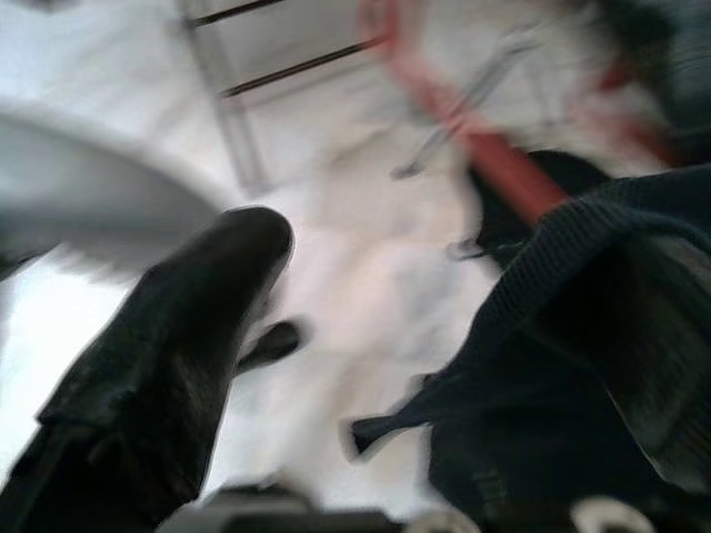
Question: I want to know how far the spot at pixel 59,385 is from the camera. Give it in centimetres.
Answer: 6.6 centimetres

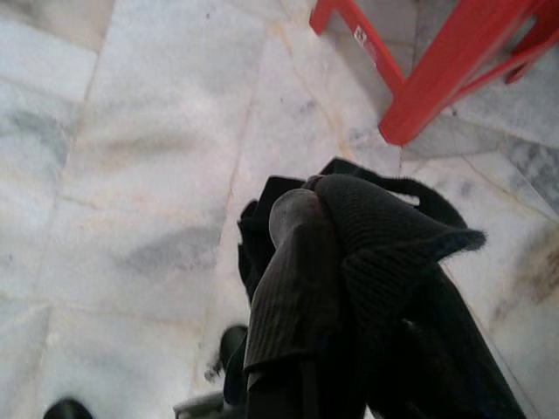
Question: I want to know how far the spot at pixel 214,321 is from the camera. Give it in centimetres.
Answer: 64.8 centimetres

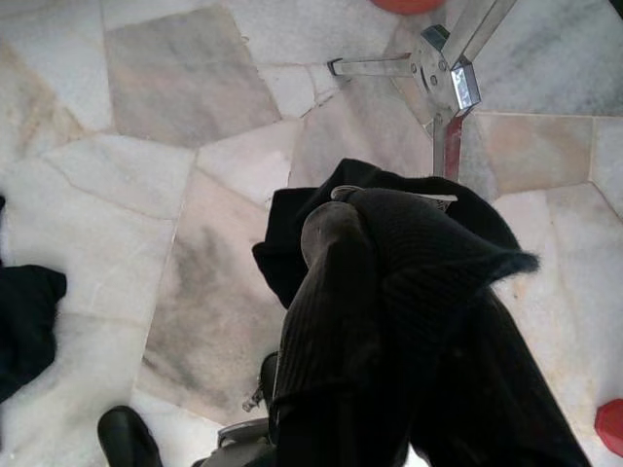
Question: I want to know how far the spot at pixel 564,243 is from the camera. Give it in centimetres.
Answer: 68.3 centimetres

